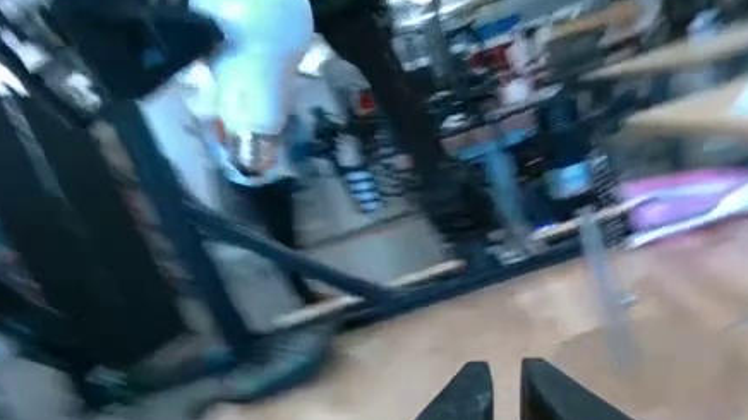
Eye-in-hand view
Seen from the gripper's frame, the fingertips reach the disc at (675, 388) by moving 15.6 centimetres right, 16.4 centimetres down and 27.1 centimetres forward.
